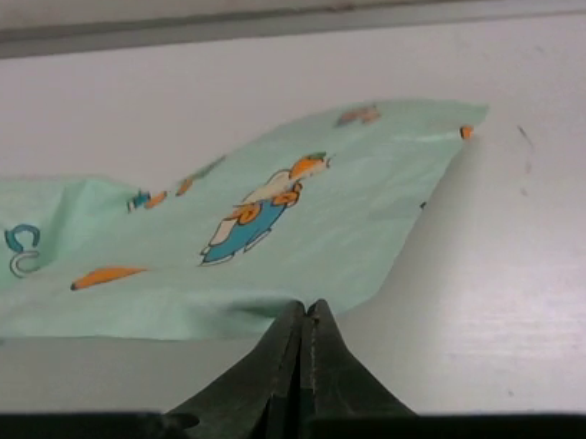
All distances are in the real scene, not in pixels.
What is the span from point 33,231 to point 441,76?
371 millimetres

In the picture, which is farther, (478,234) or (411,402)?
(478,234)

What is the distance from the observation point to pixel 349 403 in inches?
3.19

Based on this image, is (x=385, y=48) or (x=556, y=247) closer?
(x=556, y=247)

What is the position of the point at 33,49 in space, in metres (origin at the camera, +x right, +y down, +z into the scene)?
(-0.265, -0.174, 0.602)

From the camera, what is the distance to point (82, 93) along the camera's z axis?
1.830 feet

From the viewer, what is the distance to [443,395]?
0.381 meters

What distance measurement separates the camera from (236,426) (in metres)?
0.071

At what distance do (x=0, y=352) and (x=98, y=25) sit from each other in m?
0.336

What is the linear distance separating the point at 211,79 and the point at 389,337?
0.286m

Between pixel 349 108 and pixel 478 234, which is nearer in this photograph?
pixel 478 234

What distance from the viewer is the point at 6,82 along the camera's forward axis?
1.930ft

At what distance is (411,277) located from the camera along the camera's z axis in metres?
0.416

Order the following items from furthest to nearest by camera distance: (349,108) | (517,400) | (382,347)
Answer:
(349,108)
(382,347)
(517,400)

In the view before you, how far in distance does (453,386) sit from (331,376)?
0.320 metres

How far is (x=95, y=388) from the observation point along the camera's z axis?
0.438 meters

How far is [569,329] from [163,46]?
0.438 meters

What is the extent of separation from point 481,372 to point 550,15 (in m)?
0.312

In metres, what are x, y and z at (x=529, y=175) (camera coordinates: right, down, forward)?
(0.182, -0.034, 0.428)

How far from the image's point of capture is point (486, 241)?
1.359 feet

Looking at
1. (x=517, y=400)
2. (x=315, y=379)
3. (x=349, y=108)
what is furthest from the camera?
(x=349, y=108)

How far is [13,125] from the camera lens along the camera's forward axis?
1.845ft

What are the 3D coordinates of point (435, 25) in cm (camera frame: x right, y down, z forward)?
(12.6, -17.1, 49.8)
